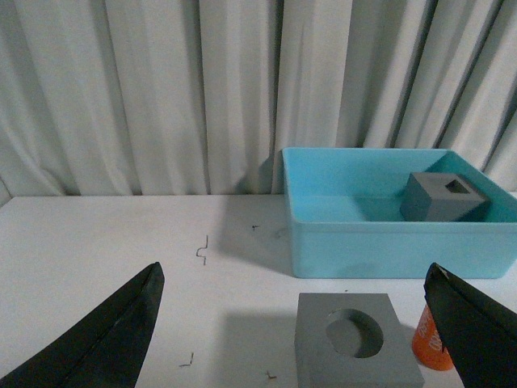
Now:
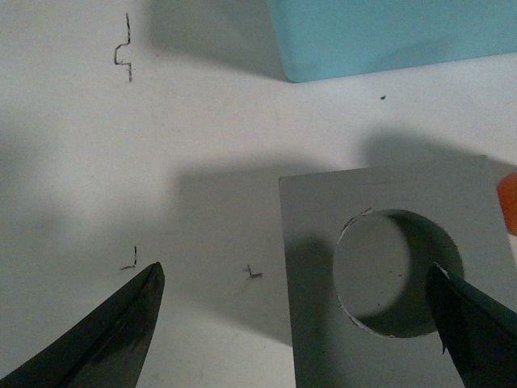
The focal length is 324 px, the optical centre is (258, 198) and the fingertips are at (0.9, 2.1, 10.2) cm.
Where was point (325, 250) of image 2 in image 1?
[321, 320]
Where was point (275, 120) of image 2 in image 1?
[286, 294]
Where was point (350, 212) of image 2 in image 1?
[332, 308]
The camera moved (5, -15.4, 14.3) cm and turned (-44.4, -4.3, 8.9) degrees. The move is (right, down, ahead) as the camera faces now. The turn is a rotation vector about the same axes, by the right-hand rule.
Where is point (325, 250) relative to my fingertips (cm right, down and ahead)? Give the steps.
Match in image 1: (321, 320)
Lens distortion: small
Without the rotation = (321, 320) rotated by (44.4, 4.3, -8.9) degrees = (349, 41)
Parallax in y = 41 − 250 = -209 px
Pixels from centre = 41 − 198 = -157 px
Depth = (focal length × move down − pixels from centre × move ahead) / parallax = (324 × (-15.4) − (-157) × 14.3) / (-209) = (-4989.6 − (-2245.1)) / (-209) = -2744.5 / (-209) = 13.1 cm
Right of the camera = (x − centre x) × depth / focal length = (325 − 258) × 13.1 / 324 = 2.7 cm
Down from the camera = (y − centre y) × depth / focal length = (250 − 198) × 13.1 / 324 = 2.1 cm
Offset = (right, down, depth) − fingertips = (2.7, 2.1, 13.1) − (0.9, 2.1, 10.2) = (1.8, 0.0, 2.9) cm
Between the fingers? no
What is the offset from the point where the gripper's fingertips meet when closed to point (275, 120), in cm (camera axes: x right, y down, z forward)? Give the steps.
Match in image 1: (286, 294)
Lens distortion: small
Without the rotation = (286, 294) rotated by (44.4, 4.3, -8.9) degrees = (310, 18)
Parallax in y = 18 − 120 = -102 px
Pixels from centre = 18 − 198 = -180 px
Depth = (focal length × move down − pixels from centre × move ahead) / parallax = (324 × (-15.4) − (-180) × 14.3) / (-102) = (-4989.6 − (-2574)) / (-102) = -2415.6 / (-102) = 23.7 cm
Right of the camera = (x − centre x) × depth / focal length = (275 − 258) × 23.7 / 324 = 1.2 cm
Down from the camera = (y − centre y) × depth / focal length = (120 − 198) × 23.7 / 324 = -5.7 cm
Offset = (right, down, depth) − fingertips = (1.2, -5.7, 23.7) − (0.9, 2.1, 10.2) = (0.3, -7.8, 13.5) cm
Between the fingers? no
